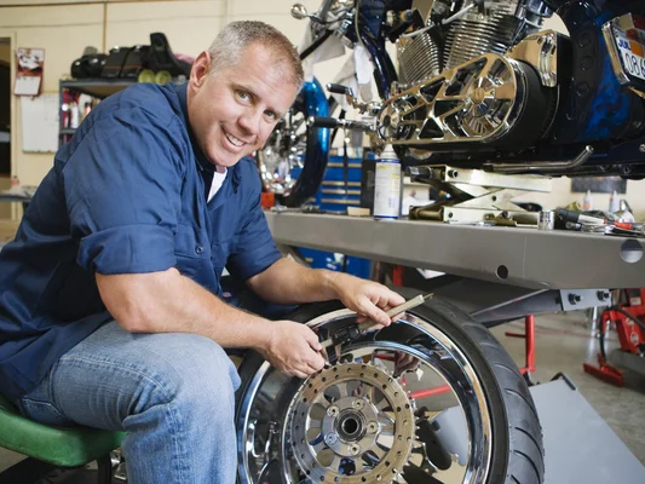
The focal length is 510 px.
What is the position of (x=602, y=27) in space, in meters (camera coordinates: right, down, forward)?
(0.63, -0.49, 1.16)

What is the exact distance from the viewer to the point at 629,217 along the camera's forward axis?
1.57 m

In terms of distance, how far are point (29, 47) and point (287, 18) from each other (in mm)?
3066

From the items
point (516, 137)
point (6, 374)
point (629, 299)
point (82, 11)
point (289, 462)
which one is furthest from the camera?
point (82, 11)

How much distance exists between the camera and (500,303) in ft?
4.06

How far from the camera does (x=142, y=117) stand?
92 cm

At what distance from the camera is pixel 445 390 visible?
1.28 metres

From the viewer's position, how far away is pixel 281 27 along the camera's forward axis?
5.17 m

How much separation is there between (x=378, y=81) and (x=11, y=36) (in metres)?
5.78

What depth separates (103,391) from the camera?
823 millimetres

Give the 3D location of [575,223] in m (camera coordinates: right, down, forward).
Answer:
(0.61, -0.05, 1.23)

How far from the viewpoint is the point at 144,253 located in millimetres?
816

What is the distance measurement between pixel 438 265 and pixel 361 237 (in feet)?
1.15

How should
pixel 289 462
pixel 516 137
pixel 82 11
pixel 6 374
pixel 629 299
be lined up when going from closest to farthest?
pixel 6 374 < pixel 289 462 < pixel 516 137 < pixel 629 299 < pixel 82 11

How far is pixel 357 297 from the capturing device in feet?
3.42

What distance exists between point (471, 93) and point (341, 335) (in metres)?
0.74

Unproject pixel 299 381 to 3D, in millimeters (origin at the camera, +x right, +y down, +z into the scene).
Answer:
(-48, 289, 1064)

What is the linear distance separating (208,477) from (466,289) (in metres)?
0.78

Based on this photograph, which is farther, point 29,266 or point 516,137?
point 516,137

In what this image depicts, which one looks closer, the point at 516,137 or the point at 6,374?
the point at 6,374

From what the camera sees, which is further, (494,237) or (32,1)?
(32,1)

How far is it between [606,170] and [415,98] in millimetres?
586

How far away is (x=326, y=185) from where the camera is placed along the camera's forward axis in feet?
12.6
